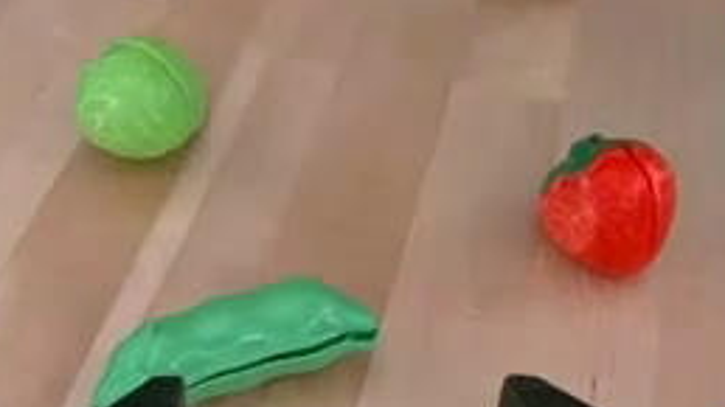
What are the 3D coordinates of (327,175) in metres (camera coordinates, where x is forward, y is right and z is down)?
(0.366, -0.015, -0.011)

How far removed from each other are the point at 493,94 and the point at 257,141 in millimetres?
104

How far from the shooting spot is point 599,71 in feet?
1.35

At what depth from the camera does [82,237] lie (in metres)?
0.34

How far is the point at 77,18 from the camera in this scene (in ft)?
1.38

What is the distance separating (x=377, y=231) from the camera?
0.35 meters

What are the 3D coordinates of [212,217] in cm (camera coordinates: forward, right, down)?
(34.9, -5.9, 0.6)

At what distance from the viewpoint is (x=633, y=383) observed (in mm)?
314

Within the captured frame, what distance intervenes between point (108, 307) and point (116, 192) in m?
0.06

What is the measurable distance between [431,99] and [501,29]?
0.06m

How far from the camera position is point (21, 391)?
0.29 m

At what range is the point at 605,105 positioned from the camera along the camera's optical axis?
400 mm

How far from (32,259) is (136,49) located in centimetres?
9.0

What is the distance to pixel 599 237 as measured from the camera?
32.4 cm

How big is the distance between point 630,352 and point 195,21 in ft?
0.79

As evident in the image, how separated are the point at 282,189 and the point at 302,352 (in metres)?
0.09

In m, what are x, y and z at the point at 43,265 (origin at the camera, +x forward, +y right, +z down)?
(0.330, -0.120, 0.023)

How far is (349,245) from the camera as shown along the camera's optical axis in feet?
1.13
